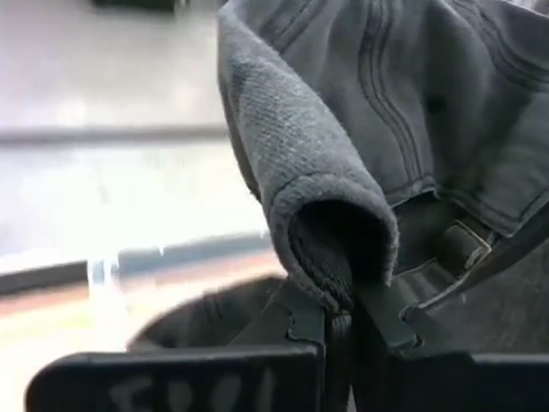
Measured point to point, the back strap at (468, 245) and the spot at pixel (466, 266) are 1.0cm apart.
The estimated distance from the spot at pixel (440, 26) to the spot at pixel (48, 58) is 229.1cm.
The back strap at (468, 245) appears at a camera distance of 17.2cm.
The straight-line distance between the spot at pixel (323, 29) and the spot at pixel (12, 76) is 214.5cm.
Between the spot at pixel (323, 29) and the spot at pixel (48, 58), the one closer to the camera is the spot at pixel (323, 29).
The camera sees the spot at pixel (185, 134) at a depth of 191.4cm.
